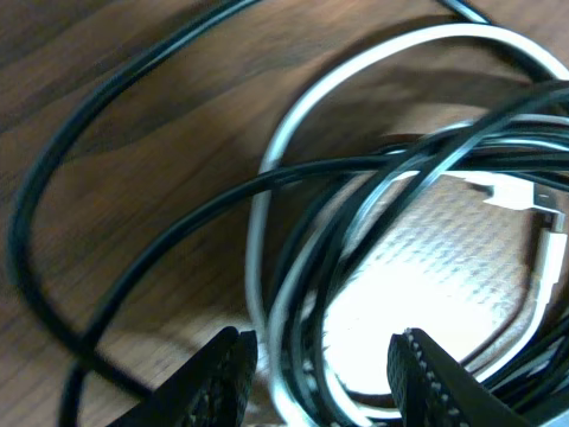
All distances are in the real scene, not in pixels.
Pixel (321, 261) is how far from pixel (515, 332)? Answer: 83 mm.
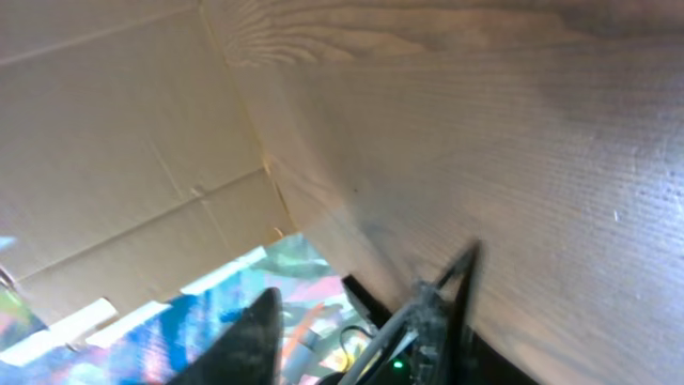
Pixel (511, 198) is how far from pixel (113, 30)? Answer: 780 mm.
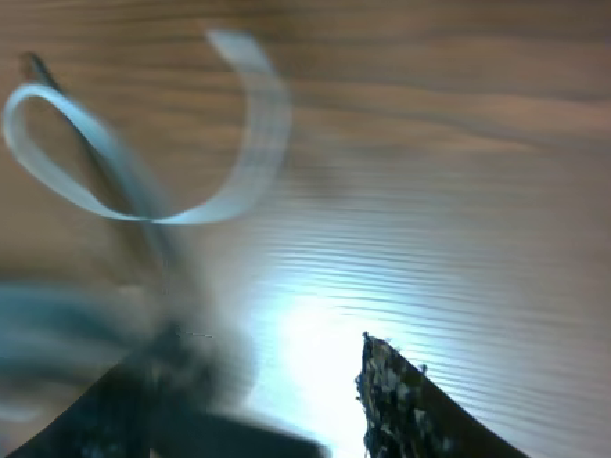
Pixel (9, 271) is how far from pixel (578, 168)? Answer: 388 mm.
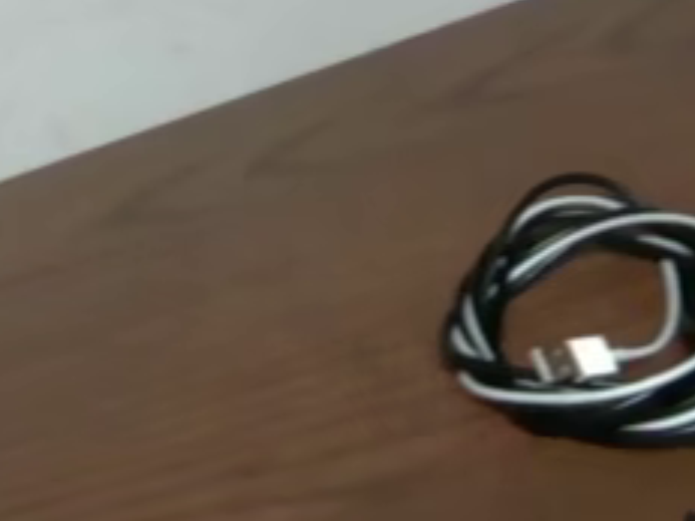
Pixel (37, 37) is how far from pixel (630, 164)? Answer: 340 mm.
